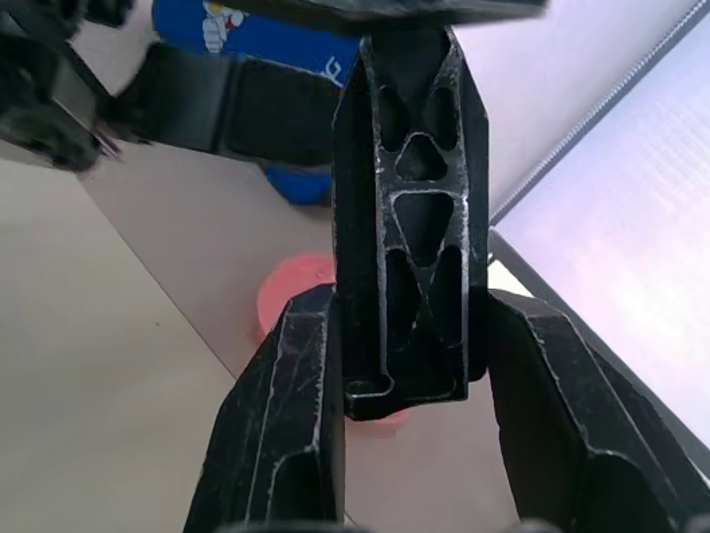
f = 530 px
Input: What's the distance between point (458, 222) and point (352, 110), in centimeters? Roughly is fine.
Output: Roughly 3 cm.
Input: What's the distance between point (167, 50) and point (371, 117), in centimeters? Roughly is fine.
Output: Roughly 7 cm.
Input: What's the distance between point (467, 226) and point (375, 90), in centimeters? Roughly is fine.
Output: Roughly 3 cm.
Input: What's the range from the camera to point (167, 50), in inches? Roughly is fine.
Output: Roughly 5 in.
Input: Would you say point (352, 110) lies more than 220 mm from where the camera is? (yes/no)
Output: No.
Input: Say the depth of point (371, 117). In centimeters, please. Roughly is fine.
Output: Roughly 9 cm.
